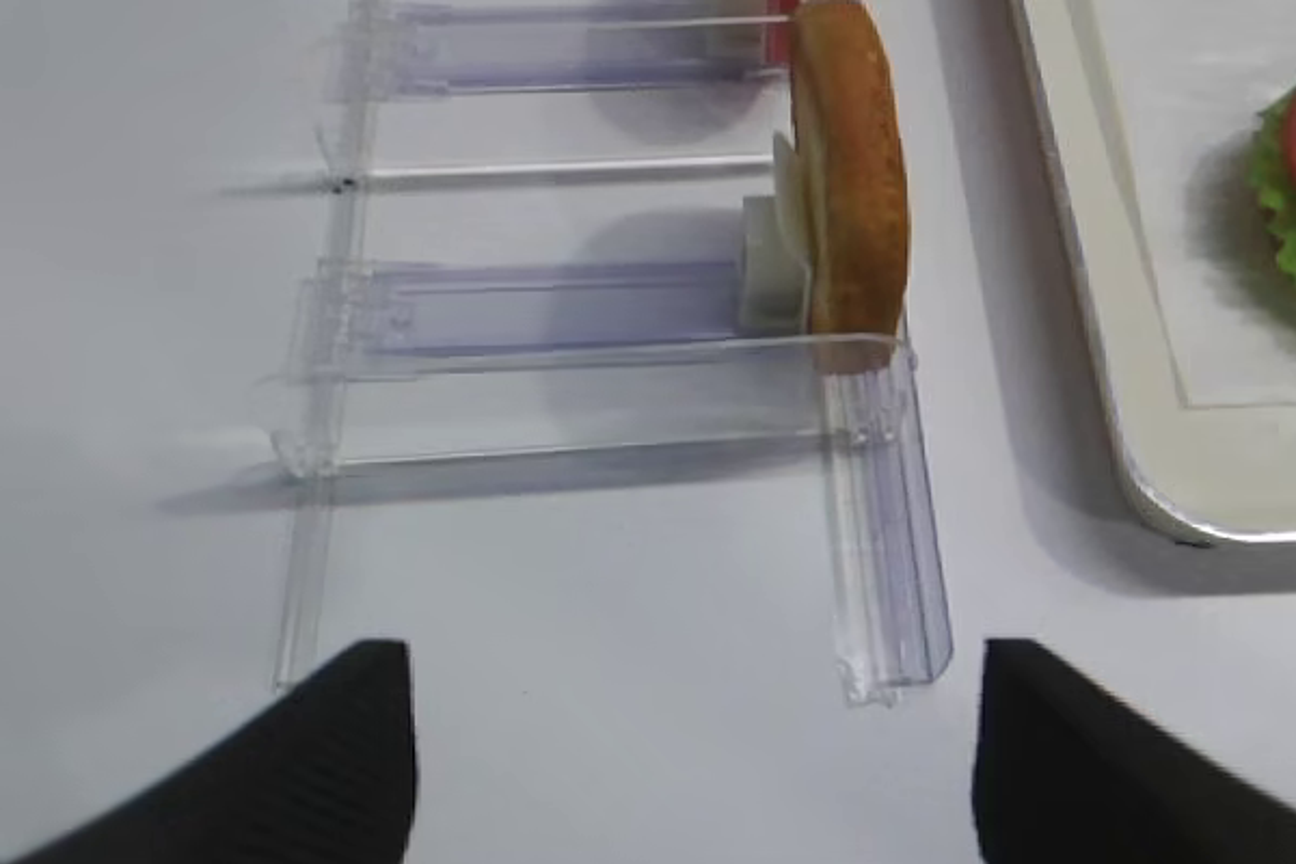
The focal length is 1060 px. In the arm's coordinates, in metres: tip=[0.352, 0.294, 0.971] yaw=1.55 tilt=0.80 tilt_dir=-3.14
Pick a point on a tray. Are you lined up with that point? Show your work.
Tray: at (1240, 389)
Where the gripper would land, going straight down: (708, 846)
Offset right in the image: about 0.162 m
Offset up in the image: about 0.129 m
Image right, in the arm's axes = (cos(yaw), sin(yaw)) = (cos(1.55), sin(1.55)) = (0.021, 1.000)
Image up, in the arm's axes = (-sin(yaw), cos(yaw)) = (-1.000, 0.021)
Move = offset right * image right + offset up * image up = 0.162 * (0.021, 1.000) + 0.129 * (-1.000, 0.021) = (-0.126, 0.165) m
Target = tip + move = (0.352, 0.294) + (-0.126, 0.165) = (0.226, 0.459) m
Distance to move = sqrt((-0.126)^2 + 0.165^2) = 0.208 m
Lined up (within 0.02 m)? 0.208 >= 0.02, so no
